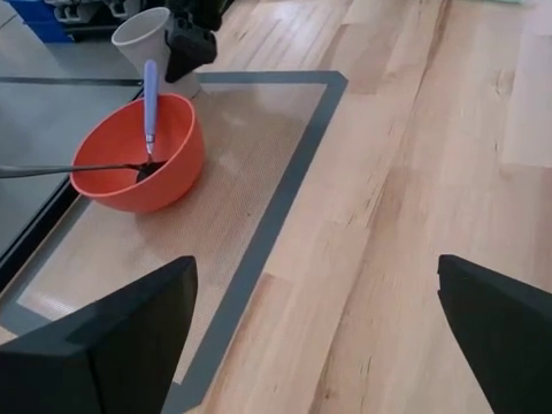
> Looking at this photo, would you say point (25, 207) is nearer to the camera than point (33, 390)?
no
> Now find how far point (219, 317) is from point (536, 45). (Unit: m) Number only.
0.443
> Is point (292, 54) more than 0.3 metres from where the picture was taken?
yes
